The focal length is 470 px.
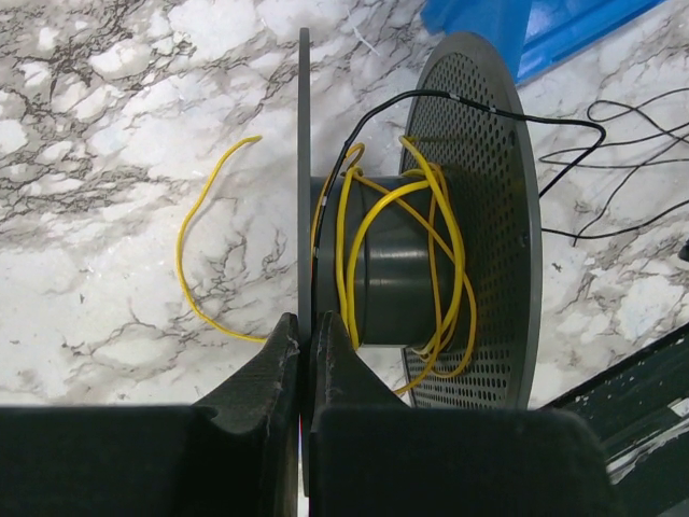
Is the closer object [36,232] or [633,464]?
[36,232]

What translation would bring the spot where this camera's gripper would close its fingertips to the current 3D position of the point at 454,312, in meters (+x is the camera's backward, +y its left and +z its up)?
(-0.018, -0.049, 0.001)

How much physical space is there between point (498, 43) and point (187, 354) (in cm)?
28.0

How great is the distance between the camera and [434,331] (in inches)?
7.07

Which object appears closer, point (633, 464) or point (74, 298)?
point (74, 298)

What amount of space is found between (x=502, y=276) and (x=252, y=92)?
238mm

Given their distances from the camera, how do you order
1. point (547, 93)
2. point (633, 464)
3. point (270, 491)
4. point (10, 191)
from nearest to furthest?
point (270, 491) → point (10, 191) → point (547, 93) → point (633, 464)

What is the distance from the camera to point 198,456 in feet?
0.113

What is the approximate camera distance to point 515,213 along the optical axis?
0.135 meters

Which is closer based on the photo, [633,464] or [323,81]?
[323,81]

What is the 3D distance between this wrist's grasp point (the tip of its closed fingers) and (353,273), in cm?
3.3

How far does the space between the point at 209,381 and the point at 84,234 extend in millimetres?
134

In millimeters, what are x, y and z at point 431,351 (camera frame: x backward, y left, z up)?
(-181, -33, -36)

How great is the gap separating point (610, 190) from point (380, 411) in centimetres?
37.7

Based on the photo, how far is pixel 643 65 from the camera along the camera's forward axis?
34.2 cm

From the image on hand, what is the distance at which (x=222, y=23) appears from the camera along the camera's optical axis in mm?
311

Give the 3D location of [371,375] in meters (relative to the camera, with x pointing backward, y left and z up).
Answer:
(-0.093, -0.005, -0.023)

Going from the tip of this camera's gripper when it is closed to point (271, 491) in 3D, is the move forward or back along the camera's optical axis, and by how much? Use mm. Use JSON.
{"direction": "back", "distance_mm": 93}

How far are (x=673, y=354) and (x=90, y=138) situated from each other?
0.462 metres

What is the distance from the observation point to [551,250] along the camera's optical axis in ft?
1.147

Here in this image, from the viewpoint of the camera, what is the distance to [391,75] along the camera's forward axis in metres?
0.325

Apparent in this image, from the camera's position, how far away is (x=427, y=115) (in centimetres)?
20.2

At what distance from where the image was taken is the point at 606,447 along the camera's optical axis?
1.217ft

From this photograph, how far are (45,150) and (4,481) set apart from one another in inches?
13.43

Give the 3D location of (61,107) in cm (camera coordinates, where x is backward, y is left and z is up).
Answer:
(-30.6, 18.8, 10.1)

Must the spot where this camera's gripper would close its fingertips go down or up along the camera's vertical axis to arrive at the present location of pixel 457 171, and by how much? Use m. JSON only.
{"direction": "up", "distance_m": 0.053}

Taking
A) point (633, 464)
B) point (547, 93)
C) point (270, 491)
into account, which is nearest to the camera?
point (270, 491)
